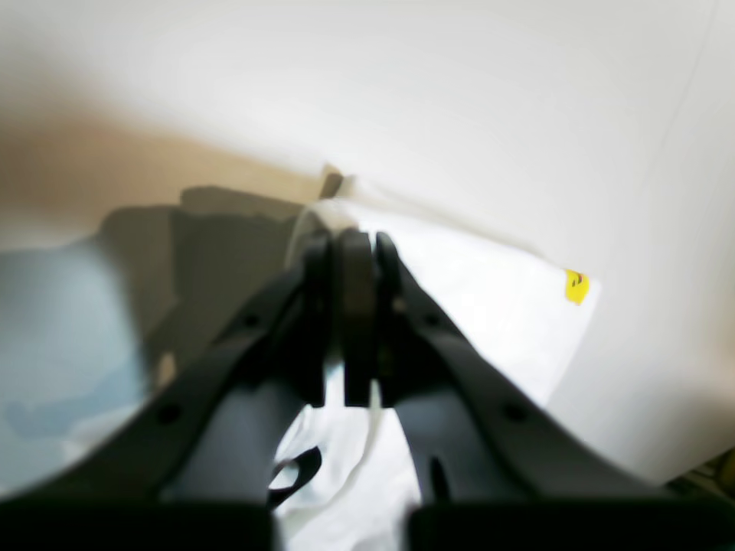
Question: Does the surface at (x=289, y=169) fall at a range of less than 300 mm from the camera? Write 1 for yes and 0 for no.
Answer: 1

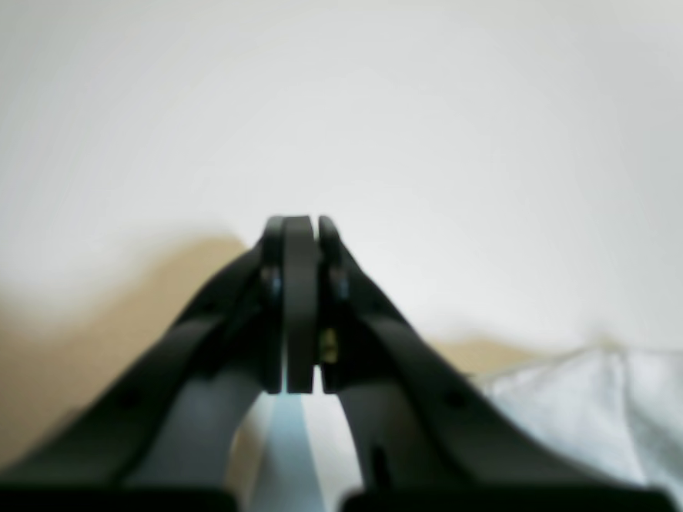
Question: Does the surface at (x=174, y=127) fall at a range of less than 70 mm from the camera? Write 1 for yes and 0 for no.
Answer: 0

